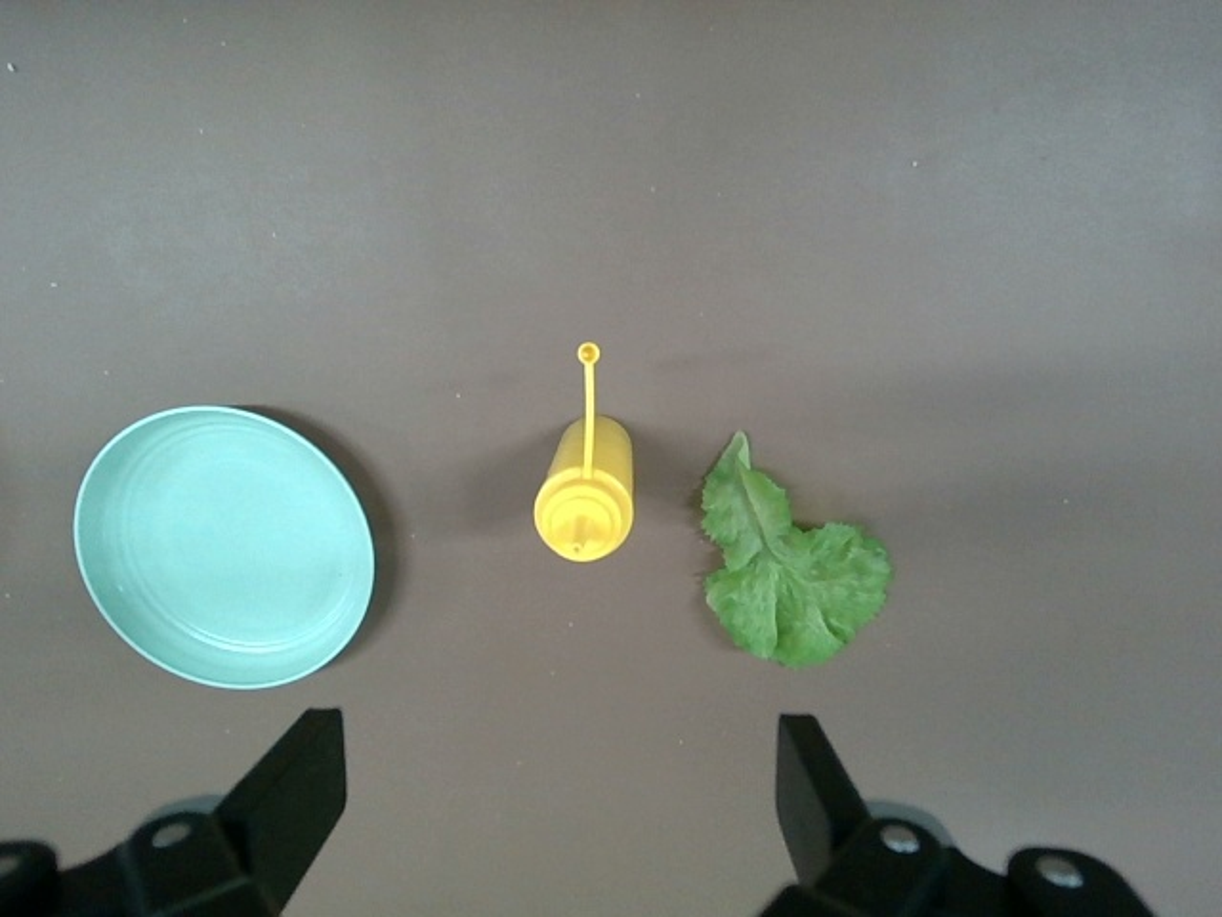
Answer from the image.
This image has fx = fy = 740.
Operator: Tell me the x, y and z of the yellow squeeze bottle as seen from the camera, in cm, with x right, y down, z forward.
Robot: (-1.5, 2.0, 34.0)
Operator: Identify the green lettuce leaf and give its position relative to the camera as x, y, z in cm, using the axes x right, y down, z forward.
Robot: (11.9, 9.2, 50.0)
